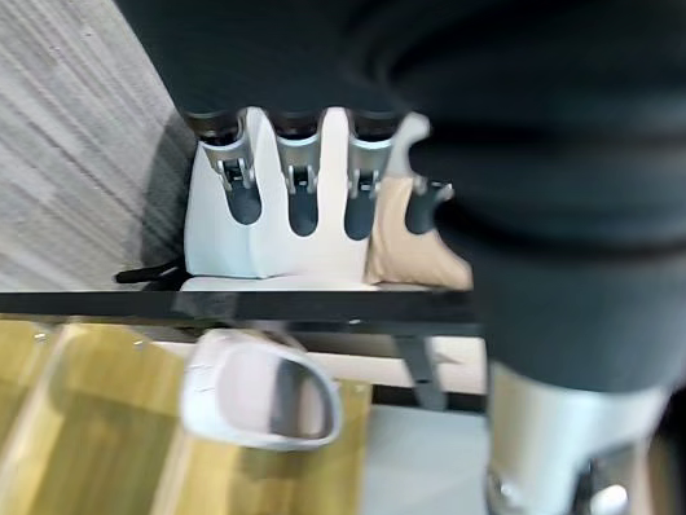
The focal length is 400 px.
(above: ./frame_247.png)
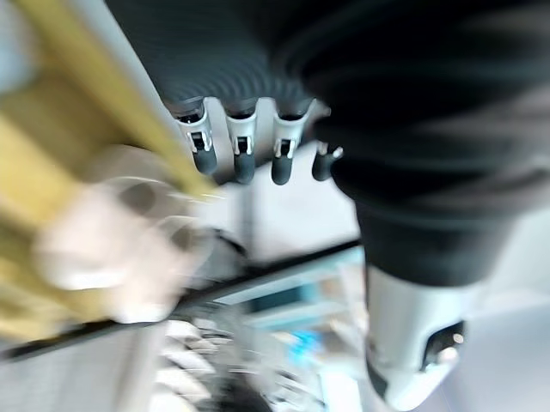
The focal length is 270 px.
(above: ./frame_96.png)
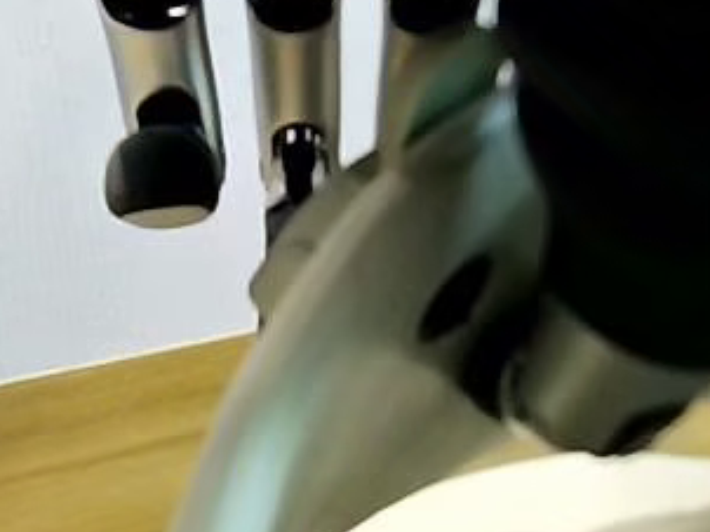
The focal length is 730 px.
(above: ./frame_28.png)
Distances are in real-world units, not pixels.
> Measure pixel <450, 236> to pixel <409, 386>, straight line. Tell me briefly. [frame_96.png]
Close to 12.8 centimeters.
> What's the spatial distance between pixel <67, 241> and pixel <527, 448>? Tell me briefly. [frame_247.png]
Approximately 77.9 centimeters.
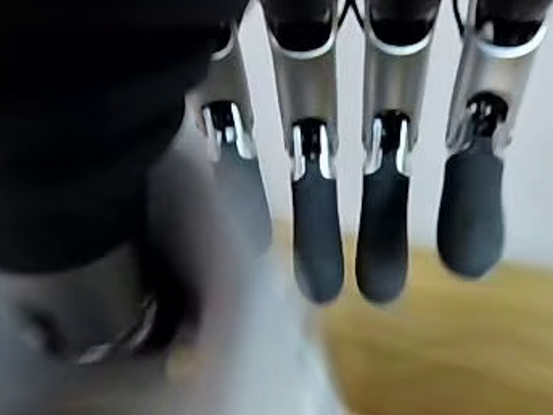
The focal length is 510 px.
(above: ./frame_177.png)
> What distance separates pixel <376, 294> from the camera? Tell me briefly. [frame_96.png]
Looks like 11.5 centimeters.
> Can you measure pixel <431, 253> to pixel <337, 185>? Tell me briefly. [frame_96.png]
approx 2.8 centimeters
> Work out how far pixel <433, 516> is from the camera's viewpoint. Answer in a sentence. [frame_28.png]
It's about 11.5 centimeters away.
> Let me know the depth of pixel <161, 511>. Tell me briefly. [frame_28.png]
Depth: 12.1 centimeters.
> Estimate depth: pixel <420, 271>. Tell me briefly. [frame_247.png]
Maybe 97.3 centimeters.
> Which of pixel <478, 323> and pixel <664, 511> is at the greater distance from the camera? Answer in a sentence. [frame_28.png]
Pixel <664, 511> is the farther one.
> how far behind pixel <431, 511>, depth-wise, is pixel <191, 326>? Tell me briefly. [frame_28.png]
Estimated 6.4 centimeters.
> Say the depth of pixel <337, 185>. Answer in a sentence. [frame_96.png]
It's about 6.4 centimeters away.
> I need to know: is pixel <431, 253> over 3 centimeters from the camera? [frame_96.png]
Yes
